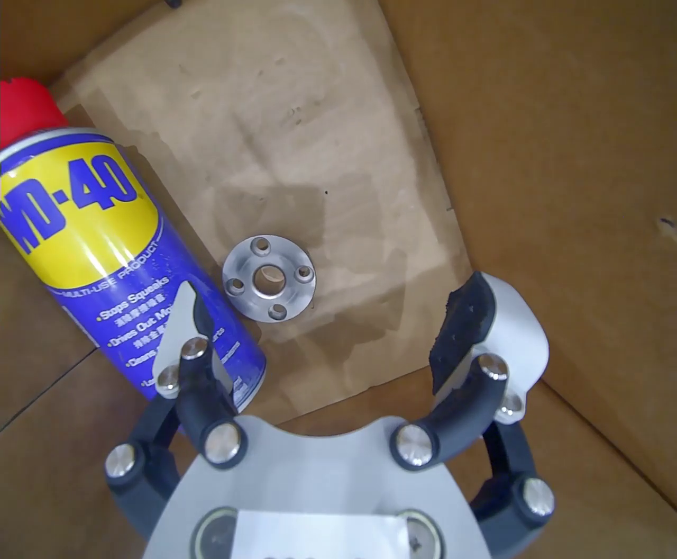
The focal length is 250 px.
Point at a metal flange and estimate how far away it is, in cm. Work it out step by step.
Position in the image: (268, 285)
Opposite edges: (222, 278), (316, 278)
Size in the image = 316 - 222 = 94 px
Real size ~ 5.5 cm
Depth = focal length * real size / size in the image = 250 * 5.5 / 94 = 14.6 cm
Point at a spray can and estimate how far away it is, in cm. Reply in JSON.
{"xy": [106, 254], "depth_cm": 10.5}
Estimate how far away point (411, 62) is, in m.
0.126
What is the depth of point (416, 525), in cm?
4.6
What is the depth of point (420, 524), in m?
0.046
